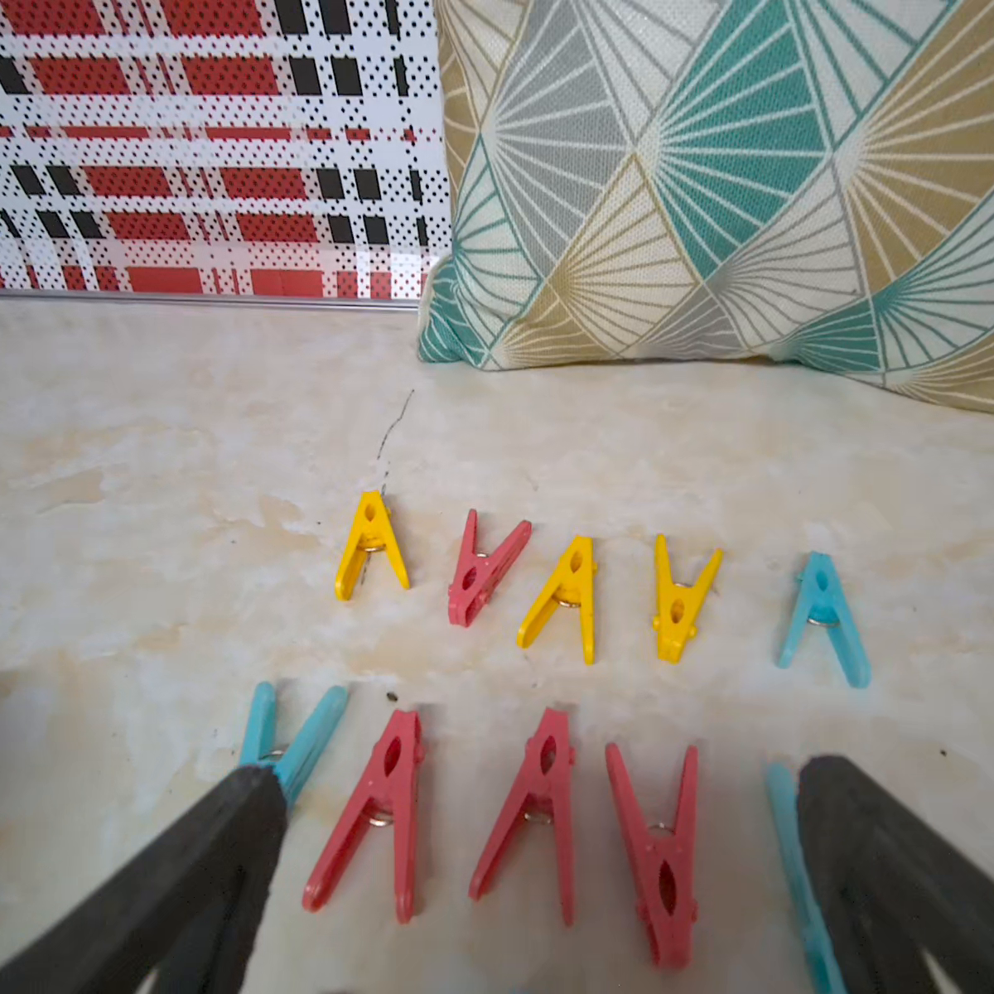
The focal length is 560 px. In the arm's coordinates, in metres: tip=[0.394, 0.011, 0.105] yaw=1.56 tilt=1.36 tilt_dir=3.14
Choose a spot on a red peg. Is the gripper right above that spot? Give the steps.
Red peg: at (658, 846)
Going straight down, the gripper lands at: (533, 969)
Offset right in the picture ≈ 0.037 m
Offset up in the picture ≈ 0.024 m
Picture right, in the arm's axes = (cos(yaw), sin(yaw)) = (cos(1.56), sin(1.56)) = (0.011, 1.000)
Picture up, in the arm's axes = (-sin(yaw), cos(yaw)) = (-1.000, 0.011)
Move = offset right × picture right + offset up × picture up = 0.037 × (0.011, 1.000) + 0.024 × (-1.000, 0.011) = (-0.024, 0.037) m
New position = tip + move = (0.394, 0.011) + (-0.024, 0.037) = (0.370, 0.048) m
Distance to move = √((-0.024)² + 0.037²) = 0.044 m
Lined up (within 0.02 m)? 0.044 ≥ 0.02, so no
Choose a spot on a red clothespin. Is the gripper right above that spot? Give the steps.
Red clothespin: at (542, 788)
Going straight down, the gripper lands at: (533, 969)
Offset right in the picture ≈ 0.003 m
Offset up in the picture ≈ 0.040 m
Picture right, in the arm's axes = (cos(yaw), sin(yaw)) = (cos(1.56), sin(1.56)) = (0.011, 1.000)
Picture up, in the arm's axes = (-sin(yaw), cos(yaw)) = (-1.000, 0.011)
Move = offset right × picture right + offset up × picture up = 0.003 × (0.011, 1.000) + 0.040 × (-1.000, 0.011) = (-0.040, 0.003) m
New position = tip + move = (0.394, 0.011) + (-0.040, 0.003) = (0.354, 0.014) m
Distance to move = √((-0.040)² + 0.003²) = 0.040 m
Lined up (within 0.02 m)? 0.040 ≥ 0.02, so no
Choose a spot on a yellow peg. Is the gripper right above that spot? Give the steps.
Yellow peg: at (569, 588)
Going straight down, the gripper lands at: (533, 969)
Offset right in the picture ≈ 0.015 m
Offset up in the picture ≈ 0.116 m
Picture right, in the arm's axes = (cos(yaw), sin(yaw)) = (cos(1.56), sin(1.56)) = (0.011, 1.000)
Picture up, in the arm's axes = (-sin(yaw), cos(yaw)) = (-1.000, 0.011)
Move = offset right × picture right + offset up × picture up = 0.015 × (0.011, 1.000) + 0.116 × (-1.000, 0.011) = (-0.116, 0.016) m
New position = tip + move = (0.394, 0.011) + (-0.116, 0.016) = (0.278, 0.027) m
Distance to move = √((-0.116)² + 0.016²) = 0.117 m
Lined up (within 0.02 m)? 0.117 ≥ 0.02, so no
